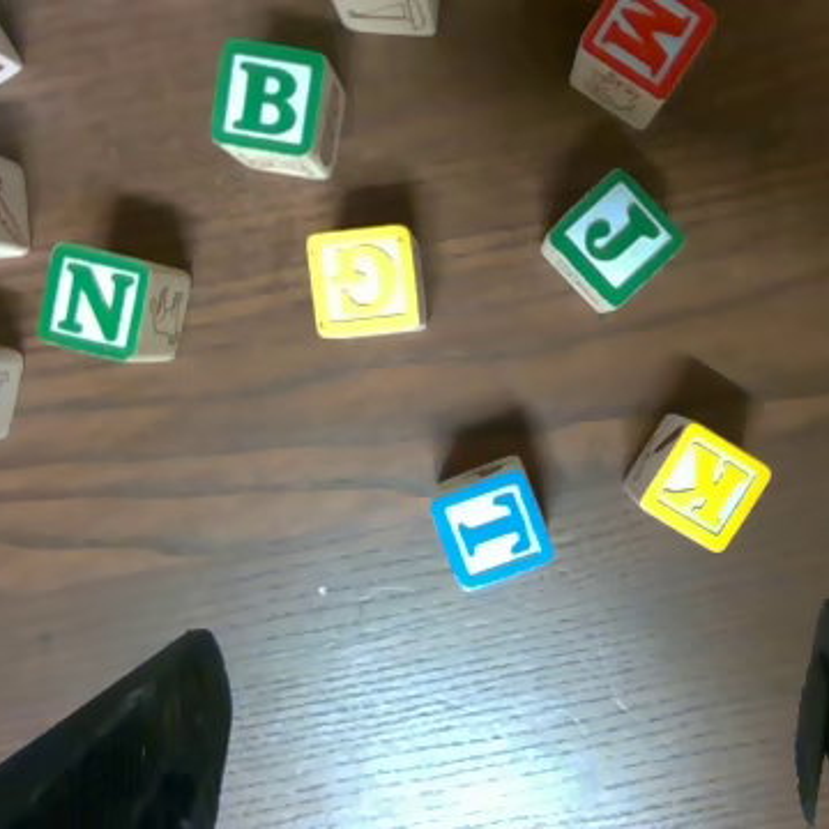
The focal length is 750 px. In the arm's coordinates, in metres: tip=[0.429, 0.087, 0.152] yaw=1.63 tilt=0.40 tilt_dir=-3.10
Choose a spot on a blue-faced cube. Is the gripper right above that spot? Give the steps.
Blue-faced cube: pixel (489, 514)
Where the gripper would land: (498, 517)
Error right in the picture ≈ -0.003 m
Error up in the picture ≈ 0.000 m
Picture right, in the arm's axes = (cos(yaw), sin(yaw)) = (cos(1.63), sin(1.63)) = (-0.059, 0.998)
Picture up, in the arm's axes = (-sin(yaw), cos(yaw)) = (-0.998, -0.059)
Move = error right · picture right + error up · picture up = -0.003 · (-0.059, 0.998) + 0.000 · (-0.998, -0.059) = (0.000, -0.003) m
Goal = tip + move = (0.429, 0.087) + (0.000, -0.003) = (0.429, 0.084) m
Distance to move = √(0.000² + (-0.003)²) = 0.003 m
Lined up (within 0.02 m)? 0.003 < 0.02, so yes
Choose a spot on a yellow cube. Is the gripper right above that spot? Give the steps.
Yellow cube: pixel (360, 261)
Where the gripper would land: (498, 517)
Error right in the picture ≈ -0.041 m
Error up in the picture ≈ 0.075 m
Picture right, in the arm's axes = (cos(yaw), sin(yaw)) = (cos(1.63), sin(1.63)) = (-0.059, 0.998)
Picture up, in the arm's axes = (-sin(yaw), cos(yaw)) = (-0.998, -0.059)
Move = error right · picture right + error up · picture up = -0.041 · (-0.059, 0.998) + 0.075 · (-0.998, -0.059) = (-0.072, -0.045) m
Goal = tip + move = (0.429, 0.087) + (-0.072, -0.045) = (0.357, 0.042) m
Distance to move = √((-0.072)² + (-0.045)²) = 0.085 m
Lined up (within 0.02 m)? 0.085 ≥ 0.02, so no
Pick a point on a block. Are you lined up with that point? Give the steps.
Block: pixel (279, 90)
Where the gripper would land: (498, 517)
Error right in the picture ≈ -0.063 m
Error up in the picture ≈ 0.123 m
Picture right, in the arm's axes = (cos(yaw), sin(yaw)) = (cos(1.63), sin(1.63)) = (-0.059, 0.998)
Picture up, in the arm's axes = (-sin(yaw), cos(yaw)) = (-0.998, -0.059)
Move = error right · picture right + error up · picture up = -0.063 · (-0.059, 0.998) + 0.123 · (-0.998, -0.059) = (-0.119, -0.070) m
Goal = tip + move = (0.429, 0.087) + (-0.119, -0.070) = (0.310, 0.017) m
Distance to move = √((-0.119)² + (-0.070)²) = 0.138 m
Lined up (within 0.02 m)? 0.138 ≥ 0.02, so no
